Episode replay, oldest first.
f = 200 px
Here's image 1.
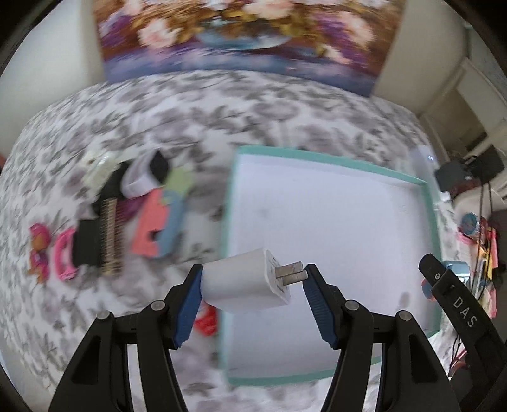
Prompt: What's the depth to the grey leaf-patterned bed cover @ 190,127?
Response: approx. 236 mm

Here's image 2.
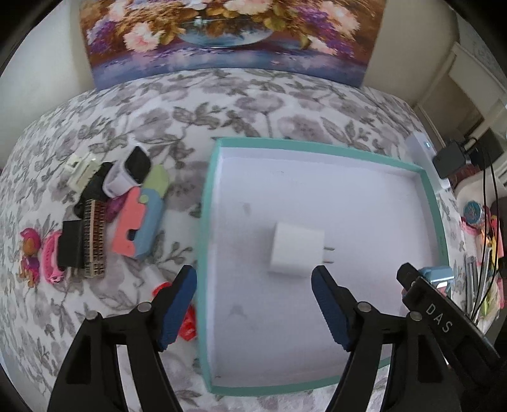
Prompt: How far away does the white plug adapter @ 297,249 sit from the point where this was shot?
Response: approx. 149 mm

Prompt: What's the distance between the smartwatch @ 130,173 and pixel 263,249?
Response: approx. 149 mm

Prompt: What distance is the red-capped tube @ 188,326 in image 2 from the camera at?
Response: approx. 133 mm

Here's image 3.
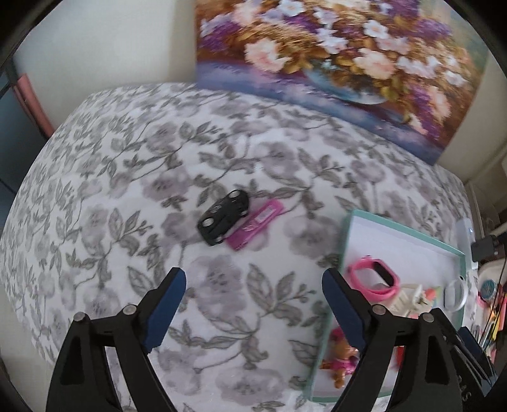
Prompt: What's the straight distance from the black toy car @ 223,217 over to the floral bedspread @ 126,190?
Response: approx. 169 mm

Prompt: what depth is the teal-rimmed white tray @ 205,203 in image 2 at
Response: approx. 158 mm

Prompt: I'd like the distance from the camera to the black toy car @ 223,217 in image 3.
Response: approx. 212 mm

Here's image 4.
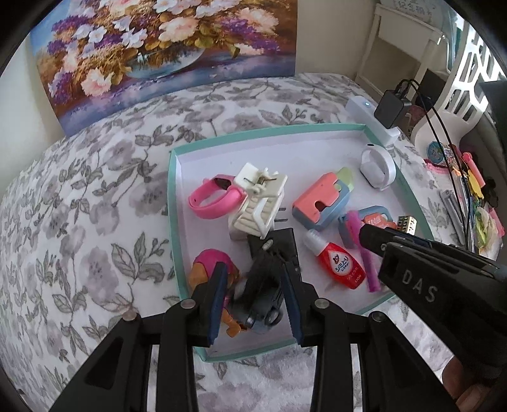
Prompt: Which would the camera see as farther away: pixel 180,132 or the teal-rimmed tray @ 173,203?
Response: pixel 180,132

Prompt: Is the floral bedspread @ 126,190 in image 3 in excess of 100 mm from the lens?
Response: yep

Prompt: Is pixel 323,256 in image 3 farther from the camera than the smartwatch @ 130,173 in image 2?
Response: yep

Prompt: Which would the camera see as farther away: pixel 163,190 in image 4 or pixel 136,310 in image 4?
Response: pixel 163,190 in image 4

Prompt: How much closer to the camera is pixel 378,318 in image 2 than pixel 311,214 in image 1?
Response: 146 mm

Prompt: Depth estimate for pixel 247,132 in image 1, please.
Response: approx. 240 mm

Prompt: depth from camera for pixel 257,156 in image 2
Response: approx. 205 mm

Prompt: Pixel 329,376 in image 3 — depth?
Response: approx. 159 mm

